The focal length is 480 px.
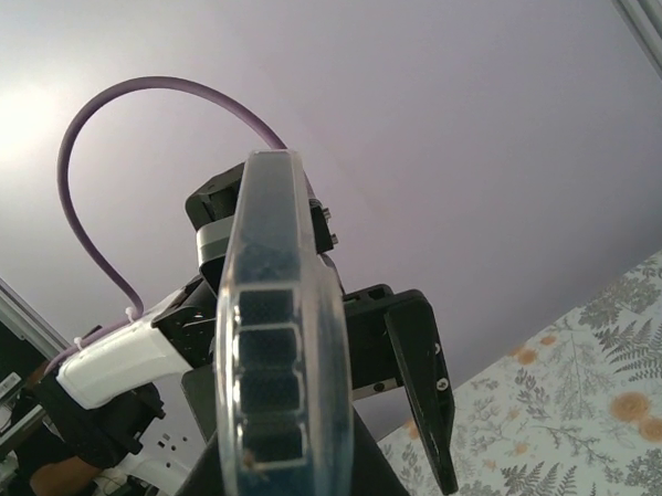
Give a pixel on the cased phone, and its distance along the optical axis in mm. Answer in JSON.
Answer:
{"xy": [283, 316], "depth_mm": 52}

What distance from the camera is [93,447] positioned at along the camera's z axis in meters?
0.463

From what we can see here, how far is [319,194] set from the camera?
2.447 feet

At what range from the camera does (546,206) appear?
0.768m

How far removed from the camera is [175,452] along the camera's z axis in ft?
1.646

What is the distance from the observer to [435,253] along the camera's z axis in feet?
2.563

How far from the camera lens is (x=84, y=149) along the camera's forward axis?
2.318 ft

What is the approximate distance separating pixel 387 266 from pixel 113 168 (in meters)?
0.464

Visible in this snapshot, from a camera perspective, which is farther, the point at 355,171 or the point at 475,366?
the point at 475,366

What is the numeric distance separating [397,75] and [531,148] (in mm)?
231

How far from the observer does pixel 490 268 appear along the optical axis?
792 mm

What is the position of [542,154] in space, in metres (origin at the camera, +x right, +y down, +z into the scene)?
(0.315, -0.141, 0.745)

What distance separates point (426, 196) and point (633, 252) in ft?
1.136

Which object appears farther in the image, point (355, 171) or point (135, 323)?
point (355, 171)

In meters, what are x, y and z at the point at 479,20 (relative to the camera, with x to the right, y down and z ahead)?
(0.205, -0.319, 0.687)

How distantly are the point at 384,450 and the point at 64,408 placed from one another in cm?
51.0

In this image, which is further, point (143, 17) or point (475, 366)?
point (475, 366)

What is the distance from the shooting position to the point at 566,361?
0.679 meters
